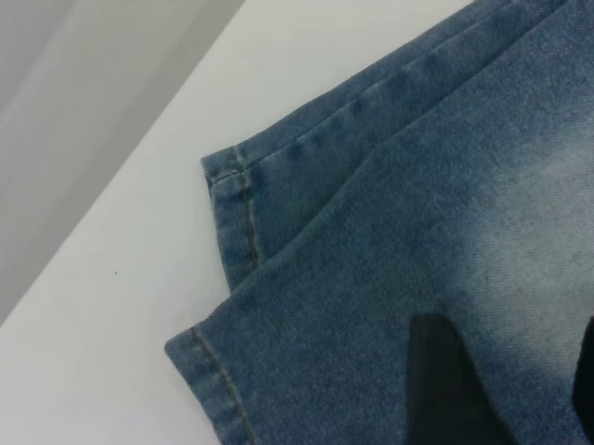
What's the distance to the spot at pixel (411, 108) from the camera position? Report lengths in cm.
The spot at pixel (411, 108) sits about 24.6 cm away.
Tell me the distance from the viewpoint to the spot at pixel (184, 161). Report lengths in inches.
Estimated at 11.0 in.
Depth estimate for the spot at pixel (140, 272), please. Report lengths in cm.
Approximately 27.6 cm.
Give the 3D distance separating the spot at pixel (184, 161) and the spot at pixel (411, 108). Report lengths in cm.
About 11.2 cm, straight-line.
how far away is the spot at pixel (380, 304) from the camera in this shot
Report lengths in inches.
8.9 in or so.
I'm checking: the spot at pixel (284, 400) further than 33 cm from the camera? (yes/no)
No
